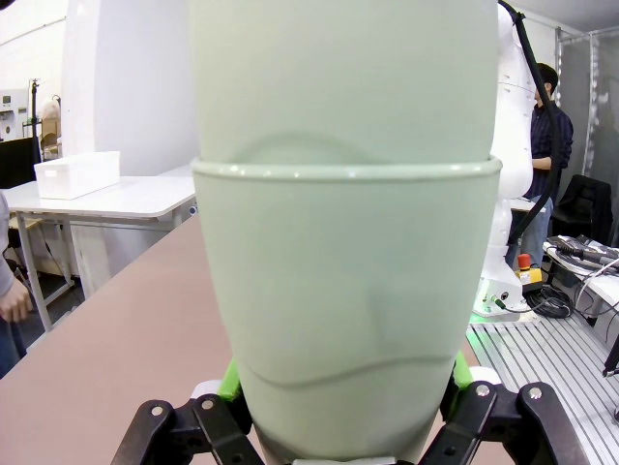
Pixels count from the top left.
What is the distance between the camera and the lowest mint cup at (343, 292)? (Use "absent" if it's out of view.)
Answer:
~6.9 cm.
distance camera the spot at pixel (462, 139)
Answer:
~6.1 cm.
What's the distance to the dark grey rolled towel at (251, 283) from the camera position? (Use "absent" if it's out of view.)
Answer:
absent
